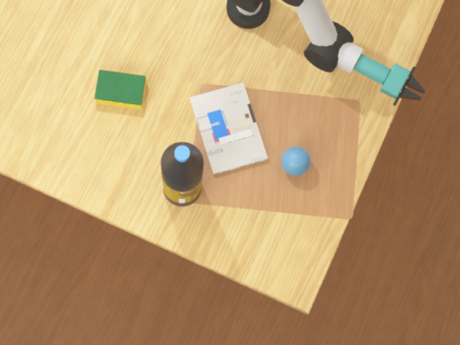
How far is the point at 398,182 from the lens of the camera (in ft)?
9.69

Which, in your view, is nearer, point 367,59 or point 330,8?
point 367,59

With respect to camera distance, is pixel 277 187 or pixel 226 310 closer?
pixel 277 187

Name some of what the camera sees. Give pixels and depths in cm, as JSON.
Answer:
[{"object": "book", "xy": [228, 129], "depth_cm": 229.0}, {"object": "sponge", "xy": [120, 89], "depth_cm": 227.3}]

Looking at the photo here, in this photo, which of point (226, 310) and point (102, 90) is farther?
point (226, 310)

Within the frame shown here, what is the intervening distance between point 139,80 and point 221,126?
0.21 metres

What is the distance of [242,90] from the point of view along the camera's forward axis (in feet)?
7.59

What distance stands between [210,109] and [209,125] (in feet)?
0.12

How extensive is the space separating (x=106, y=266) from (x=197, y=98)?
758 millimetres

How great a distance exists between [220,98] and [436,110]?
0.96m

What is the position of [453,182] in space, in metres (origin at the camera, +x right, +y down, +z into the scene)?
(0.663, 0.029, 2.963)

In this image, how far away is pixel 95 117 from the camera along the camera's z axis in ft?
7.53

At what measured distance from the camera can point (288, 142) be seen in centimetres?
230.3

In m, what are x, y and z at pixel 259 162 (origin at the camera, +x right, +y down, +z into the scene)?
(0.067, -0.024, 2.288)

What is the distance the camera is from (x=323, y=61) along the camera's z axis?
219.7 cm

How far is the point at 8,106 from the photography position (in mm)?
2293

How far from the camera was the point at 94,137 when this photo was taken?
7.495 ft

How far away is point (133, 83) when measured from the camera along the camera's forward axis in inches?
89.67
